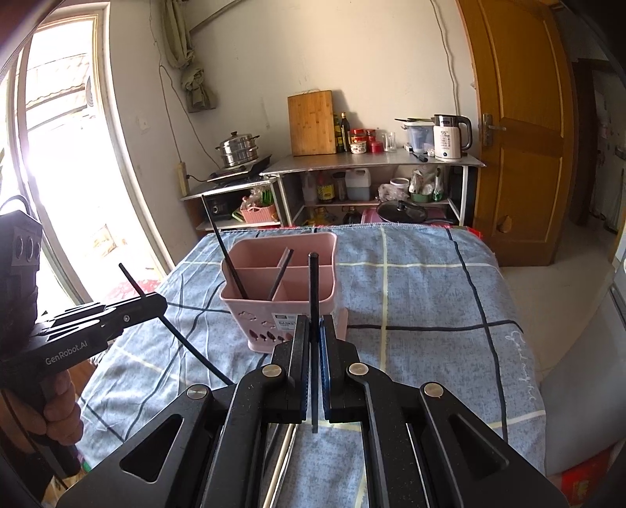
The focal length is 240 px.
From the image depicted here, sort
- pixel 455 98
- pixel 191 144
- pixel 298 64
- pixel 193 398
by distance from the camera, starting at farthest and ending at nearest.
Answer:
pixel 191 144
pixel 298 64
pixel 455 98
pixel 193 398

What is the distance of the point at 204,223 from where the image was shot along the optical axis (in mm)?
1626

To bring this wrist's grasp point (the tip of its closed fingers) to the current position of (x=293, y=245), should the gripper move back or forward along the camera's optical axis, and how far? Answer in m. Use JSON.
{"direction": "forward", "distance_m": 0.201}

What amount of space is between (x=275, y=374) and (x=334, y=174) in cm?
156.8

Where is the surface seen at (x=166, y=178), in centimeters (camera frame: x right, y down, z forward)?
(-94.8, -54.8, 130.3)

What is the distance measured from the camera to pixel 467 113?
109.3cm

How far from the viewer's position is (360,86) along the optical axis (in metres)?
1.207

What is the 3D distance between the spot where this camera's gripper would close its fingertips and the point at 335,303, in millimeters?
146

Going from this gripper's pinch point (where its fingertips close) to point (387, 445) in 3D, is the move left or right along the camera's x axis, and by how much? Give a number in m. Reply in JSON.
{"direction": "right", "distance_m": 0.018}

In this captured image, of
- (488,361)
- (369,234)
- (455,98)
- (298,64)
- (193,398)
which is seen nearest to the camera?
(193,398)

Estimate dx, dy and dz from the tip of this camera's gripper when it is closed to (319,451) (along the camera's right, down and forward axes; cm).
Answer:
(0.8, 17.3, 7.7)

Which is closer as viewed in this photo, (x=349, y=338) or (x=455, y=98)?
(x=349, y=338)

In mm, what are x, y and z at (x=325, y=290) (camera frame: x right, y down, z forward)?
(18, 35, 300)

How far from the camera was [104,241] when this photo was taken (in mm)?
2915

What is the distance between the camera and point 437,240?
1.564 ft

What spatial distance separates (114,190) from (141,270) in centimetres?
119.4

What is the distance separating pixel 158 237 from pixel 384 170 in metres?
1.563

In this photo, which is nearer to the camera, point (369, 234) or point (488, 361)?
point (488, 361)

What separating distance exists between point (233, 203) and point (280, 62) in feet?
3.486

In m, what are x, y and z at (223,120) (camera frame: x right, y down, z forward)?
(-0.673, -1.086, 1.523)

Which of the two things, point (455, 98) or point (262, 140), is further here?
point (262, 140)

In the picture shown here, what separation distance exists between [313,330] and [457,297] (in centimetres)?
32.9

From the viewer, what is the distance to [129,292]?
1.869 metres

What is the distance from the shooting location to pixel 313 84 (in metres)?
1.271

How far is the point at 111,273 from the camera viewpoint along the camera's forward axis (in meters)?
2.368

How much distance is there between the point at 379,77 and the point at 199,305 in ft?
5.158

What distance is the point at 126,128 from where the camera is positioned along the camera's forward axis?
0.936 m
